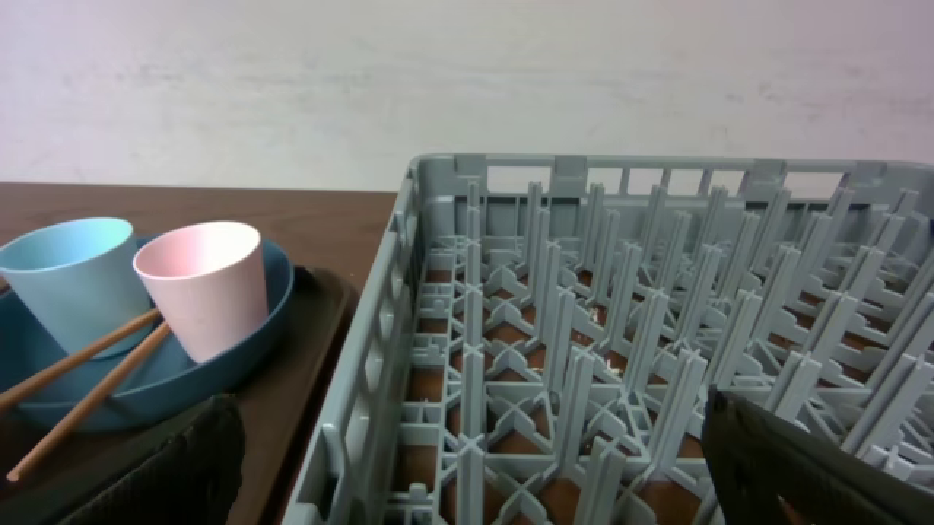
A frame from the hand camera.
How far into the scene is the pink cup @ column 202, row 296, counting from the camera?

11.4 in

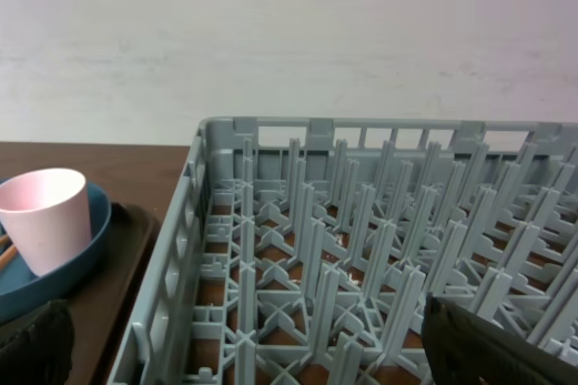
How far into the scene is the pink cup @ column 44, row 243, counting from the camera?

11.8 in

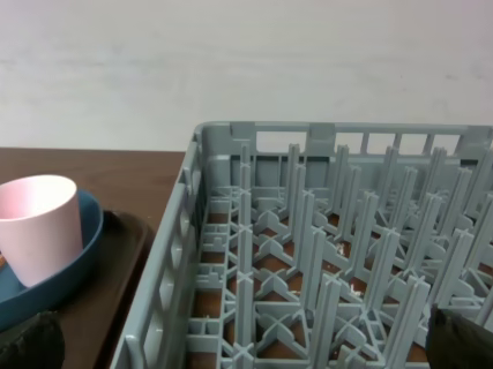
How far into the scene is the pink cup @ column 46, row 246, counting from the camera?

11.8 in

